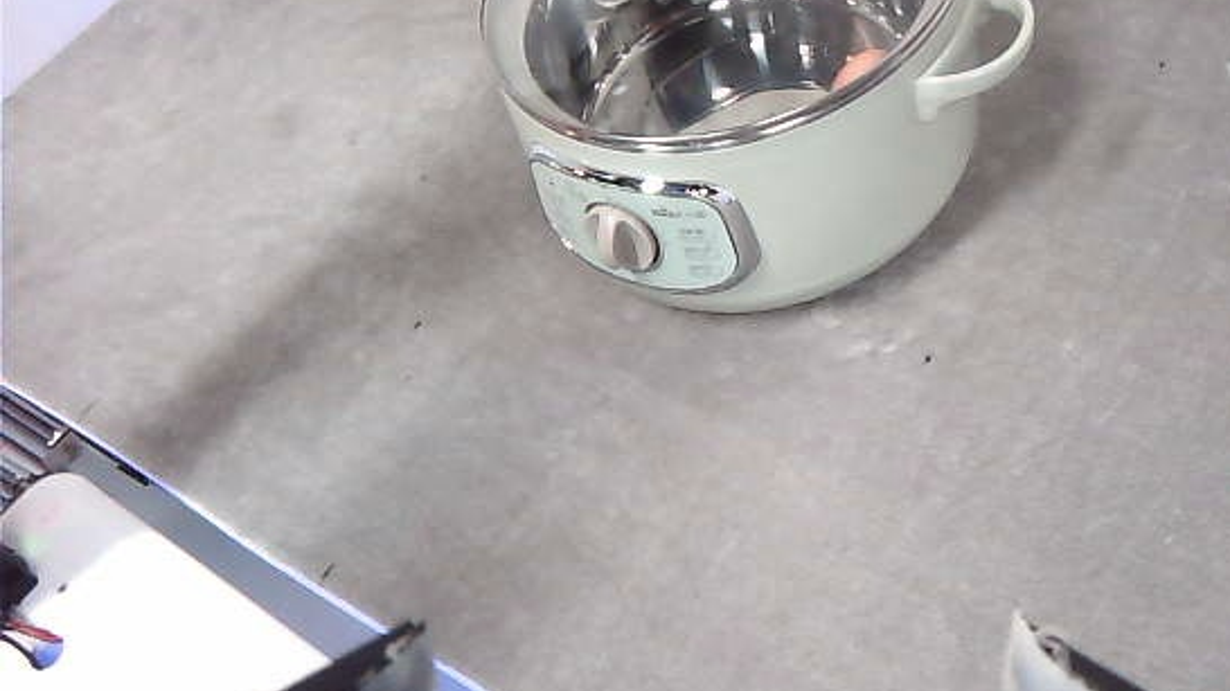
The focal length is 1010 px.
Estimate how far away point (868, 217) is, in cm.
49.2
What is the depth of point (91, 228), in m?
0.697
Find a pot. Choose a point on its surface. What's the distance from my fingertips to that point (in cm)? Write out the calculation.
Where the fingertips would meet: pixel (737, 647), depth ≈ 13.4 cm
Pot: pixel (767, 230), depth ≈ 47.6 cm
Ahead = object depth − fingertip depth = 47.6 − 13.4 = 34.2 cm
Right of the fingertips ≈ 1.3 cm
Down from the fingertips ≈ -13.0 cm
Total distance = √(ahead² + right² + down²) = √(34.2² + 1.3² + (-13.0)²) = 36.6 cm
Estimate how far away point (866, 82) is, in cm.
43.6
